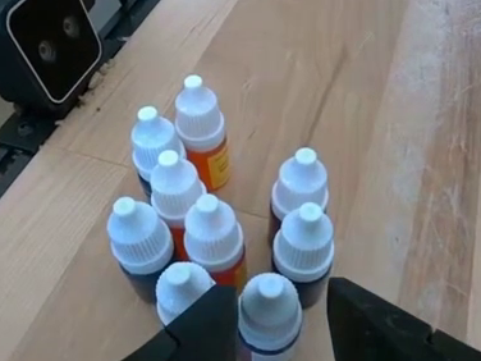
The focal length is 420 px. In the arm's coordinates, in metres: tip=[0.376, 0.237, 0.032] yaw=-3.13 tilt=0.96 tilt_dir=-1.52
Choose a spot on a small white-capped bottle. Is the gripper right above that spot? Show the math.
Small white-capped bottle: pixel (302, 243)
Going straight down, the gripper lands at: (283, 293)
Offset right in the picture ≈ 0.005 m
Offset up in the picture ≈ 0.012 m
Picture right, in the arm's axes = (cos(yaw), sin(yaw)) = (cos(-3.13), sin(-3.13)) = (-1.000, -0.012)
Picture up, in the arm's axes = (-sin(yaw), cos(yaw)) = (0.012, -1.000)
Move = offset right × picture right + offset up × picture up = 0.005 × (-1.000, -0.012) + 0.012 × (0.012, -1.000) = (-0.005, -0.012) m
New position = tip + move = (0.376, 0.237) + (-0.005, -0.012) = (0.371, 0.225) m
Length of the move = √((-0.005)² + (-0.012)²) = 0.013 m
Lined up (within 0.02 m)? 0.013 < 0.02, so yes
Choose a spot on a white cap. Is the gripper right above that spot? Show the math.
White cap: pixel (137, 228)
Going straight down, the gripper lands at: (283, 293)
Offset right in the picture ≈ -0.040 m
Offset up in the picture ≈ 0.016 m
Picture right, in the arm's axes = (cos(yaw), sin(yaw)) = (cos(-3.13), sin(-3.13)) = (-1.000, -0.012)
Picture up, in the arm's axes = (-sin(yaw), cos(yaw)) = (0.012, -1.000)
Move = offset right × picture right + offset up × picture up = -0.040 × (-1.000, -0.012) + 0.016 × (0.012, -1.000) = (0.040, -0.016) m
New position = tip + move = (0.376, 0.237) + (0.040, -0.016) = (0.416, 0.221) m
Length of the move = √(0.040² + (-0.016)²) = 0.043 m
Lined up (within 0.02 m)? 0.043 ≥ 0.02, so no
